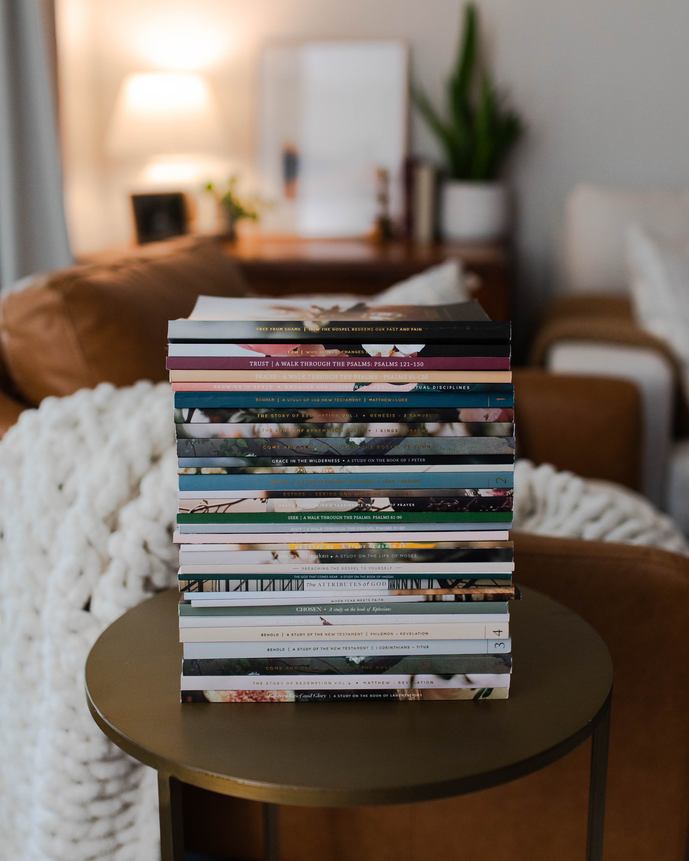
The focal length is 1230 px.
The estimated width of the table lamp is 0.31 m.
The estimated width of the white ceramic planter is 0.20 m.
distance from the table lamp at (164, 116) to the white ceramic planter at (473, 211) is roughly 0.93 m
